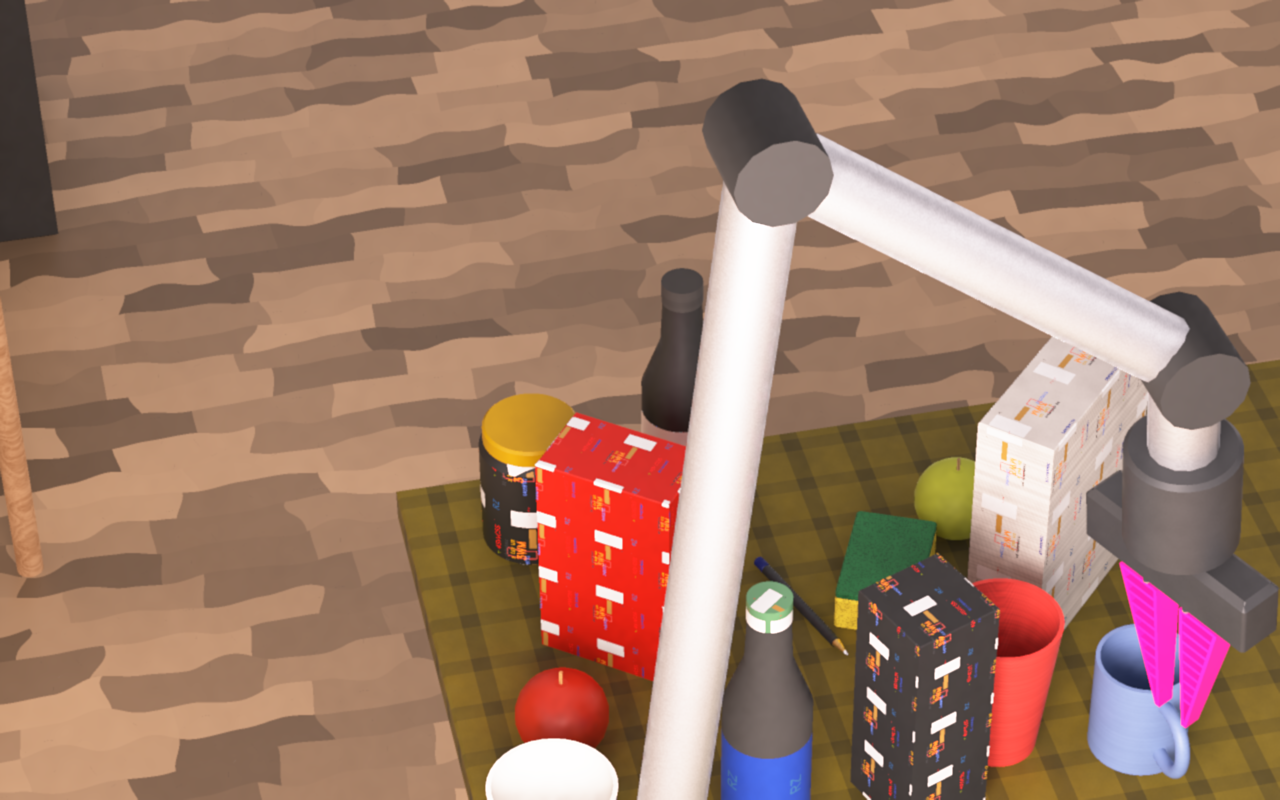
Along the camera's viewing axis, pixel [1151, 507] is 2.1 m out.
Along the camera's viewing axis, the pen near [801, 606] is 2.5 m out.
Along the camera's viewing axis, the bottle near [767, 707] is 2.2 m out.
